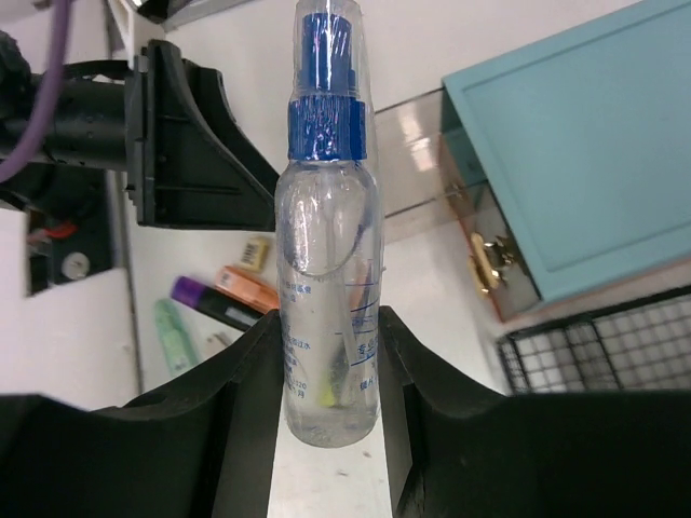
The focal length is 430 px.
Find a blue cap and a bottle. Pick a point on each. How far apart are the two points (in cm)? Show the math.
Blue cap: pixel (327, 119), depth ≈ 11.3 cm
Bottle: pixel (327, 193), depth ≈ 11.4 cm
Gap across the image ≈ 2.0 cm
Depth gap = 11.4 - 11.3 = 0.1 cm
Distance = √(gap across the image² + depth gap²) = √(2.0² + 0.1²) = 2.0 cm
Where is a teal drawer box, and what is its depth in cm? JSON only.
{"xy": [574, 119], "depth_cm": 26.2}
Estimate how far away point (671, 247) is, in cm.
23.3
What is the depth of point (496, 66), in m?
0.278
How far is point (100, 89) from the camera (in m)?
0.252
